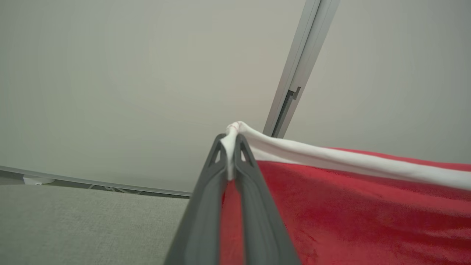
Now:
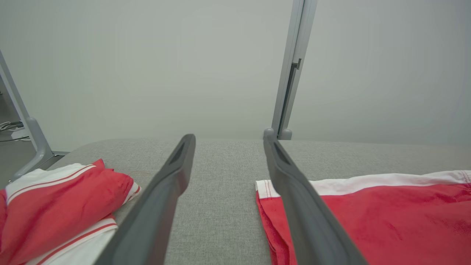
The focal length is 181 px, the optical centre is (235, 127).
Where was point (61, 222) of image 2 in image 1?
out of view
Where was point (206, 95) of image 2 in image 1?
[174, 115]
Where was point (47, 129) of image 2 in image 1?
out of view
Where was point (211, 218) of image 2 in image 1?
out of view
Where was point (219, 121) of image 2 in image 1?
[188, 148]
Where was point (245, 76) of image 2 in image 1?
[227, 98]
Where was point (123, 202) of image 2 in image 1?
out of view
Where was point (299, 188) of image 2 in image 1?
on the gripper
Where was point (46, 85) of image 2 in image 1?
out of view
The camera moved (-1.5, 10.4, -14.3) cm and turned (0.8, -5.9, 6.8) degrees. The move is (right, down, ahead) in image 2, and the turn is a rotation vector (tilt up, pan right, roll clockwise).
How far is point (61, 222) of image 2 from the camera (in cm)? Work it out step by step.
Match in image 1: out of view, so can't triangulate
Estimated depth ≈ 16.2 cm
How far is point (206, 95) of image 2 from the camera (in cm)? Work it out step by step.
Match in image 1: (174, 115)
Lens distortion: small
Without the rotation = (174, 115) rotated by (-0.8, 5.9, -6.8) degrees = (193, 124)
Disparity in y = 124 − 95 = 29 px
Pixels from centre = 124 − 127 = -3 px
Depth = (focal length × move down − pixels from centre × move ahead) ÷ disparity = (181 × 10.4 − (-3) × (-14.3)) ÷ 29 = (1882.4 − 42.9) ÷ 29 = 1839.5 ÷ 29 = 63.4 cm
